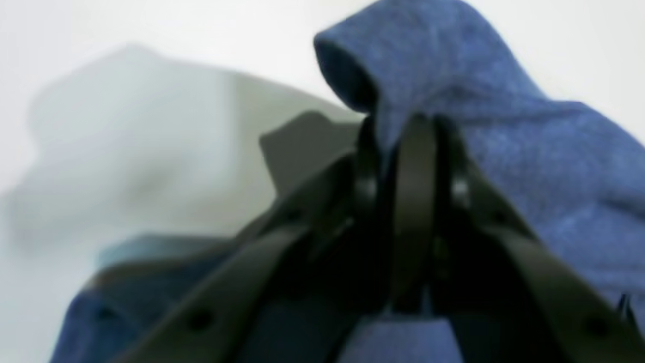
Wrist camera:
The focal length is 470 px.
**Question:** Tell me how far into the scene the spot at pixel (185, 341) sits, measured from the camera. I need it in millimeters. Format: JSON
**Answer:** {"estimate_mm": 66}

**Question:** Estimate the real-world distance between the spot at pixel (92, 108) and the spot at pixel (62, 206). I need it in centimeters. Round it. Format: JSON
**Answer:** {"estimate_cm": 3}

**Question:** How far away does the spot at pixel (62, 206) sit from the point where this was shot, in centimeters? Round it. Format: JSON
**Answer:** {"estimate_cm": 17}

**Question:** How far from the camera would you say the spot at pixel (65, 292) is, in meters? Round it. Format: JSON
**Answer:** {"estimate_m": 0.17}

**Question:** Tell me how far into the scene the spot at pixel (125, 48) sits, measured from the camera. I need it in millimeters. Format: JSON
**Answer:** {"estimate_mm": 167}

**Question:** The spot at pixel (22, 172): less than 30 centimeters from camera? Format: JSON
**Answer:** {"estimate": true}

